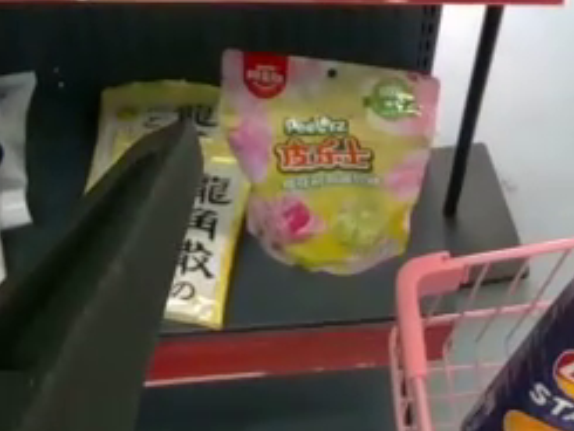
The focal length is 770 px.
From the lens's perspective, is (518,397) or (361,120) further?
(361,120)

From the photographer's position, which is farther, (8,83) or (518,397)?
(8,83)

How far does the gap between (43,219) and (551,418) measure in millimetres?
497

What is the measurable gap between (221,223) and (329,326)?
0.438 ft

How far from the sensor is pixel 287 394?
1.04 metres

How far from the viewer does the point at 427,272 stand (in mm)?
454

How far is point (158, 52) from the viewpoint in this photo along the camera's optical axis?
0.80m

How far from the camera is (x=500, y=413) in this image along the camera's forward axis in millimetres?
451

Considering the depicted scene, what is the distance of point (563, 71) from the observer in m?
1.67

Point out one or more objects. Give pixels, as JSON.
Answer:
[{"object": "pink cart", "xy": [460, 272]}]

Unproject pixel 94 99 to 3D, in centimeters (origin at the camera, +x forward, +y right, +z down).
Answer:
(82.6, -19.0, -11.8)

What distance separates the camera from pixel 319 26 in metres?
0.77

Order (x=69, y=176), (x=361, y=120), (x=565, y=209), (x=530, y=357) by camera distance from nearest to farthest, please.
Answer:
(x=530, y=357), (x=361, y=120), (x=69, y=176), (x=565, y=209)

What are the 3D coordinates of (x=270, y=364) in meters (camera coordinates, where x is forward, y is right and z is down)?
(0.687, -0.012, 0.128)

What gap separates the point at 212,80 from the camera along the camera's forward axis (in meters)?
0.82

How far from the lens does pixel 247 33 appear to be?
775 mm

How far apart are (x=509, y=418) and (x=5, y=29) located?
59.2cm

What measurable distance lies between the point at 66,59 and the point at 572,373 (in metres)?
0.61
